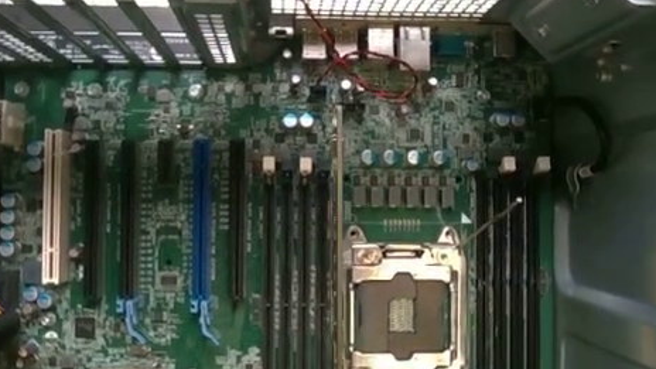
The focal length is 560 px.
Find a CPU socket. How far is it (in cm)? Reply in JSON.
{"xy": [407, 290], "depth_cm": 32.5}
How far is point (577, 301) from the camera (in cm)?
31.0
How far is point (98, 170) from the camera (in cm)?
31.8
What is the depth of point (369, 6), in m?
0.279
